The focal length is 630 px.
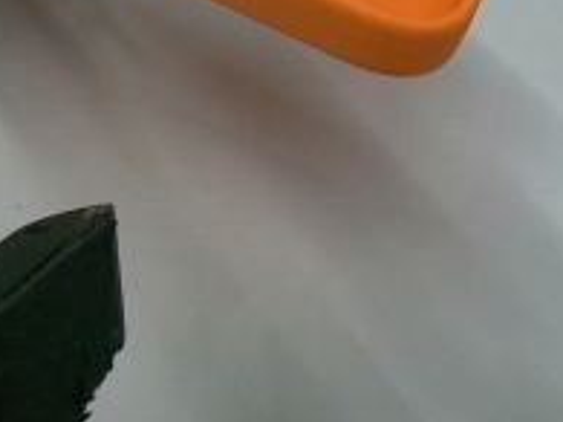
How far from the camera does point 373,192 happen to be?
171 millimetres

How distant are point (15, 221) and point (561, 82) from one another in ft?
0.544

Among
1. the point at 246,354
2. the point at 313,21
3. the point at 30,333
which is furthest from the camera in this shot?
the point at 246,354

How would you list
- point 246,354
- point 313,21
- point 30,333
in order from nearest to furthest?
1. point 30,333
2. point 313,21
3. point 246,354

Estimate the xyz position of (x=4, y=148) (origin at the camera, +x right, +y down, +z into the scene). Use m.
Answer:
(-0.072, -0.017, 0.174)

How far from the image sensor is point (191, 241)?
0.162 m

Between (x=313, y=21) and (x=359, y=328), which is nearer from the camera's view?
(x=313, y=21)

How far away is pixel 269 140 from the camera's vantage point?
0.179 m

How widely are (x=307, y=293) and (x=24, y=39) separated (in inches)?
4.52

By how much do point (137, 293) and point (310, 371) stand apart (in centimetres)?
4.5

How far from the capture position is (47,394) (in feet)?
0.247

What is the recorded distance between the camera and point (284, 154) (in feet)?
0.578

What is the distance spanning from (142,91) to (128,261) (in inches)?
2.11

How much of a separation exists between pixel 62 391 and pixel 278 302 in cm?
8.1

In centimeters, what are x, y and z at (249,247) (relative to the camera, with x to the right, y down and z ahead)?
(-0.7, 0.9, 16.2)

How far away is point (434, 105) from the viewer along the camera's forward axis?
18.8 cm

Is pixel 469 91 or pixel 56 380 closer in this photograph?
pixel 56 380

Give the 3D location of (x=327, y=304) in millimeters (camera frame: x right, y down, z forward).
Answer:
(12, 23, 155)

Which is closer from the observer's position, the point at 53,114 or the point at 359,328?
the point at 359,328

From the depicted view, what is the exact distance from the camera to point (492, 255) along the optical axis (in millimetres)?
163

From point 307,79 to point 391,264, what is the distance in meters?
0.065

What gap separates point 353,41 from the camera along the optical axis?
0.111 m

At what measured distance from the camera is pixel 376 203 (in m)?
0.169
